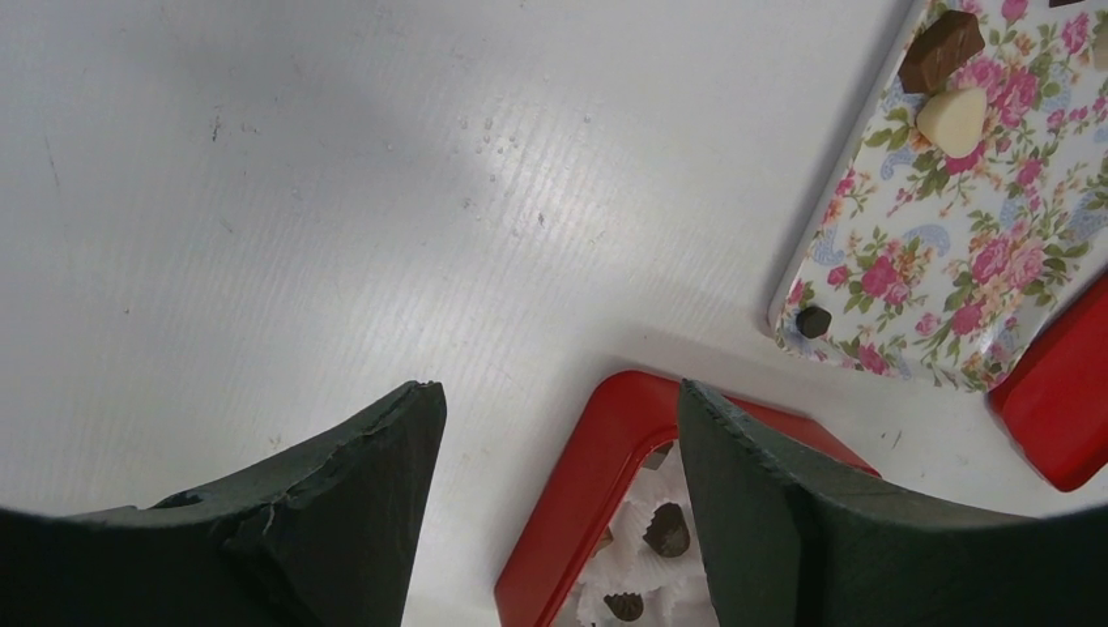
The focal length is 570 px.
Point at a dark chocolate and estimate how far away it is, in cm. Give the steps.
Pixel: (947, 45)
Edge pixels: (922, 34), (955, 69)
Size in the image = sqrt((955 - 922)**2 + (69 - 34)**2) = 48 px
Physical size ~ 2.3 cm
Distance from the camera = focal length * physical size / size in the image = 570 * 2.3 / 48 = 27.3 cm
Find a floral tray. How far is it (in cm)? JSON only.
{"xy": [947, 242], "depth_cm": 33.6}
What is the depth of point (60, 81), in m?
0.194
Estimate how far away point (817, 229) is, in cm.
29.9
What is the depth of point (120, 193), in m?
0.212
